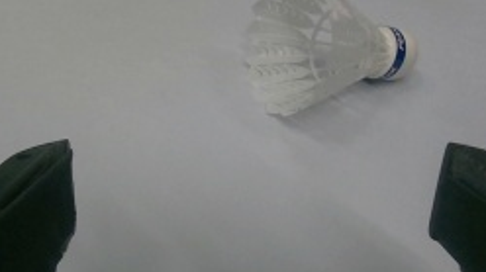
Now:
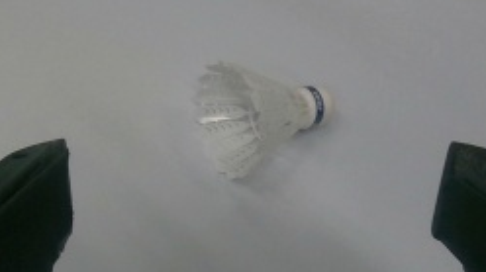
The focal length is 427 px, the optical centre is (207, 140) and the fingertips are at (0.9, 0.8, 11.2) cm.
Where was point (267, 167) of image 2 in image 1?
[331, 115]
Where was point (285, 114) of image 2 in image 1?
[356, 54]
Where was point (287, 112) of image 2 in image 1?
[359, 53]
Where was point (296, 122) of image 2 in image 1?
[369, 67]
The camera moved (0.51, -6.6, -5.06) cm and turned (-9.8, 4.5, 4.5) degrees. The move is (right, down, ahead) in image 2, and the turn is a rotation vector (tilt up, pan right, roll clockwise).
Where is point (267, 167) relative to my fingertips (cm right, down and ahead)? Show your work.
Match in image 1: (331, 115)
Lens distortion: small
Without the rotation = (331, 115) rotated by (9.8, -4.5, -4.5) degrees = (293, 33)
Shift in y = 33 - 167 = -134 px
Pixels from centre = 33 - 140 = -107 px
Depth = (focal length · move down - pixels from centre · move ahead) / shift = (427 · (-6.6) - (-107) · (-5.06)) / (-134) = (-2818.2 - 541.42) / (-134) = -3359.62 / (-134) = 25.1 cm
Right of the camera = (x - centre x) · depth / focal length = (267 - 207) · 25.1 / 427 = 3.5 cm
Down from the camera = (y - centre y) · depth / focal length = (167 - 140) · 25.1 / 427 = 1.6 cm
Offset = (right, down, depth) - fingertips = (3.5, 1.6, 25.1) - (0.9, 0.8, 11.2) = (2.6, 0.8, 13.9) cm
Would the fingertips close on that exact spot? no
